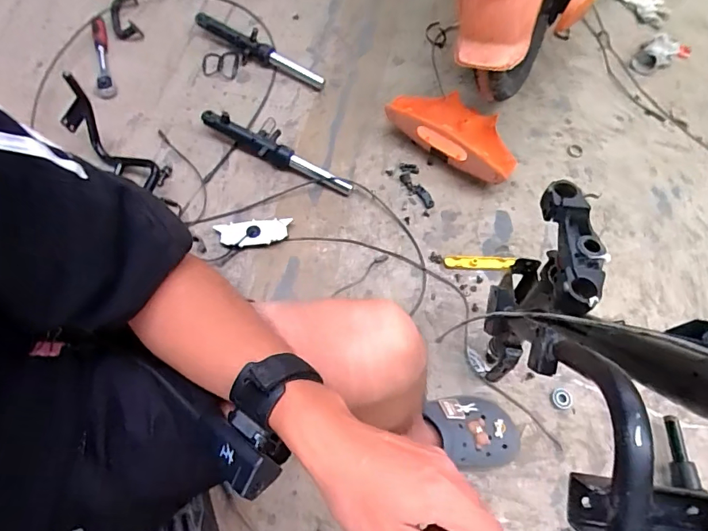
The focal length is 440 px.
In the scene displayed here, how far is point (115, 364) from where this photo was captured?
384mm

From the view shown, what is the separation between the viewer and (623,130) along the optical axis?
102.9 centimetres

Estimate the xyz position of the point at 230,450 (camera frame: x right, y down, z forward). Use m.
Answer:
(-0.089, 0.133, 0.316)

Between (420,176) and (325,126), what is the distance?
0.238 m

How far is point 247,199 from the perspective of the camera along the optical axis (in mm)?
900

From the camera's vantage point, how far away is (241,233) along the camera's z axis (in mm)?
856

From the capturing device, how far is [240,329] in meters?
0.335

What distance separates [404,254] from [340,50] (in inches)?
19.83

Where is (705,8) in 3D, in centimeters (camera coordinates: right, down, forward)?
(92.9, -68.0, 119.1)

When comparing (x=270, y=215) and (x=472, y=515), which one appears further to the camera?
(x=270, y=215)

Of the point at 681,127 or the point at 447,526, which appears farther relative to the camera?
the point at 681,127

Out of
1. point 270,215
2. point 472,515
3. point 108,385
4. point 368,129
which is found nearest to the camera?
point 472,515

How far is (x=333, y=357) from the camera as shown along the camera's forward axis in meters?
0.354

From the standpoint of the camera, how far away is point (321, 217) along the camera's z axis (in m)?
0.891

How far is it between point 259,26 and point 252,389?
96.2 cm

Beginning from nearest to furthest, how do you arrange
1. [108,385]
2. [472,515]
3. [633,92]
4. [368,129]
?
[472,515]
[108,385]
[368,129]
[633,92]

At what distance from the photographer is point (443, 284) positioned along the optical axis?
0.868 m

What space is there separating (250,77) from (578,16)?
676mm

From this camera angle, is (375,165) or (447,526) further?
(375,165)

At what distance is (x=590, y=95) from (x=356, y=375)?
102.9cm

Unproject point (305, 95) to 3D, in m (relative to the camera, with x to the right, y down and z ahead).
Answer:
(-0.108, -0.377, 0.986)

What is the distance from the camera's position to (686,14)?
46.56 inches

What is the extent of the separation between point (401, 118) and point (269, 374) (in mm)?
729
